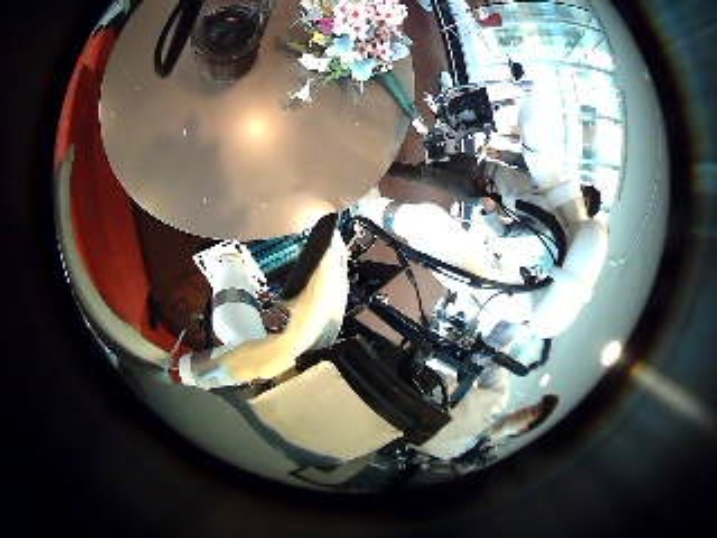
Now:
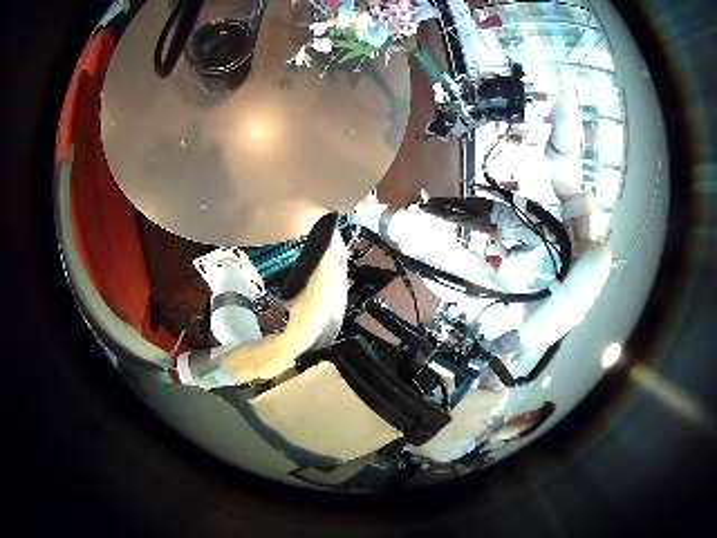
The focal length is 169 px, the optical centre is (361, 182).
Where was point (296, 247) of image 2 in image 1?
[298, 243]
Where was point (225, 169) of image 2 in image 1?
[227, 162]
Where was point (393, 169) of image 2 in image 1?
[394, 167]
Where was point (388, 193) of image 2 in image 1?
[391, 188]
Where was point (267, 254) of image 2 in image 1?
[268, 249]
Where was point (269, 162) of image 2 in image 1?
[273, 155]
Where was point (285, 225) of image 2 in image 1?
[286, 223]
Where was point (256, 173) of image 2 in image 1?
[259, 166]
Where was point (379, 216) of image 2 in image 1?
[383, 209]
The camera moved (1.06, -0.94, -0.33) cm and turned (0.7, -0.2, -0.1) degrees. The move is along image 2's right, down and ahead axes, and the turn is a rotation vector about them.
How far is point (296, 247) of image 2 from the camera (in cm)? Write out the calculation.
In image 1: (298, 243)
Lens distortion: small
Without the rotation = (298, 243) rotated by (-0.7, 0.2, 0.1) degrees = (298, 245)
Shift in x = 298 - 296 = 2 px, too small to triangulate
Depth ≈ 45.0 cm
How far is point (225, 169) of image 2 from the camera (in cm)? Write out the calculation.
In image 1: (227, 162)
Lens distortion: too large to triangulate
Depth ≈ 26.3 cm
